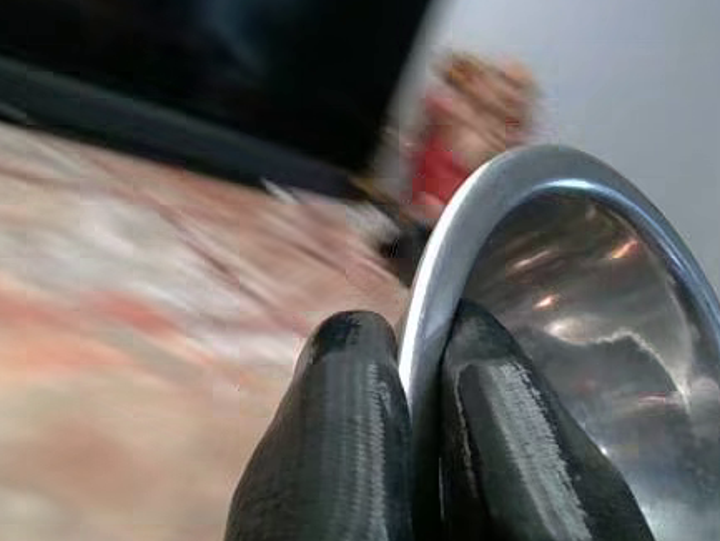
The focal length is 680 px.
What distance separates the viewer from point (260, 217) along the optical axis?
0.76 metres

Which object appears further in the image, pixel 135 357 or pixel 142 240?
pixel 142 240

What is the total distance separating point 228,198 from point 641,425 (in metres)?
0.66

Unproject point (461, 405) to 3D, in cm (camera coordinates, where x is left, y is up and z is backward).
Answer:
(-1.1, -1.4, -7.2)

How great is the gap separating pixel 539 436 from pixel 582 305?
0.331 ft

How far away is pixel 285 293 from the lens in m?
0.57

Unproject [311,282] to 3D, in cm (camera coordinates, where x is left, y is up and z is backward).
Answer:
(4.4, -1.1, -62.1)

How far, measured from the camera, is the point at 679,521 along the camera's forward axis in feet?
0.52

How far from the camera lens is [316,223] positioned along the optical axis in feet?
2.70

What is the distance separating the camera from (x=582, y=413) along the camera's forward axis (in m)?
0.16

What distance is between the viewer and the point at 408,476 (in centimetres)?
6.4

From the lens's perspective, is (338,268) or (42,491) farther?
(338,268)

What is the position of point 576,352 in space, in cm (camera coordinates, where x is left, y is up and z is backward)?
(-5.1, -1.9, -16.1)

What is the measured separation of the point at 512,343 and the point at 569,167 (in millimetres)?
60

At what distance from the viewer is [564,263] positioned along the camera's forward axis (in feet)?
0.50

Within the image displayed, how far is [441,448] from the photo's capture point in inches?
2.94

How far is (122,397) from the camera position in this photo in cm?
35.2

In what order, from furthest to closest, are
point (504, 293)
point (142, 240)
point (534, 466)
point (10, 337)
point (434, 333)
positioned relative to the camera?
1. point (142, 240)
2. point (10, 337)
3. point (504, 293)
4. point (434, 333)
5. point (534, 466)

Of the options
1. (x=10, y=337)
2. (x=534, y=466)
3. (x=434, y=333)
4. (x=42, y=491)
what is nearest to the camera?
(x=534, y=466)

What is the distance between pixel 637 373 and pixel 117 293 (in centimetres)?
37.1

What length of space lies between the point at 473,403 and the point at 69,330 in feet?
1.21

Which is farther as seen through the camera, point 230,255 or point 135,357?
point 230,255
